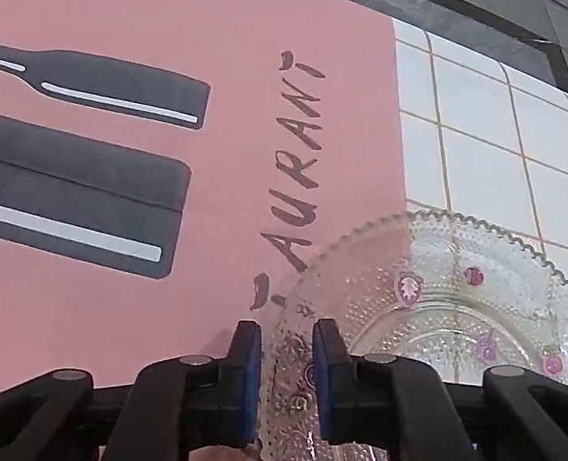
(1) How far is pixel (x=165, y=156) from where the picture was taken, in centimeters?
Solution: around 19.7 centimeters
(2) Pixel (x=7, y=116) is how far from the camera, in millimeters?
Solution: around 182 millimeters
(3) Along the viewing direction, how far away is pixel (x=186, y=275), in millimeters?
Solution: around 179 millimeters
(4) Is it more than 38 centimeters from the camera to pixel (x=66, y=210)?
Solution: no
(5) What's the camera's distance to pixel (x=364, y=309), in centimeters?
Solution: around 18.9 centimeters
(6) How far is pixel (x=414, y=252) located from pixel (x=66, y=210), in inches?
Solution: around 4.7 inches
